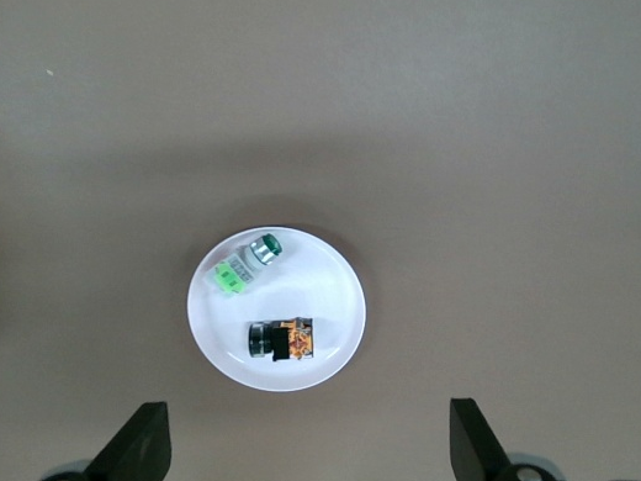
Measured along the camera's axes, the move that sends the pink plate seen at x=338, y=284 to where the green switch seen at x=245, y=267 is comes to 9.1 cm left, 2.0 cm up and 3.0 cm back.
On the horizontal axis of the image, the gripper is positioned relative to the orange switch seen at x=285, y=338 on the right.
